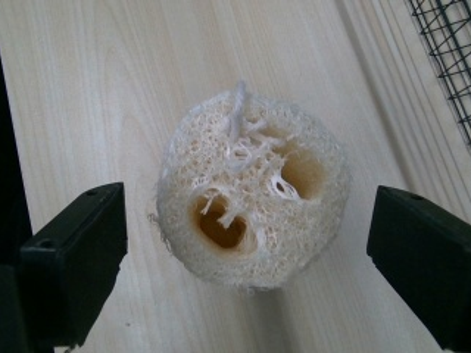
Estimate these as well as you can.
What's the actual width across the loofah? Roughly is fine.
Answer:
My estimate is 0.06m.
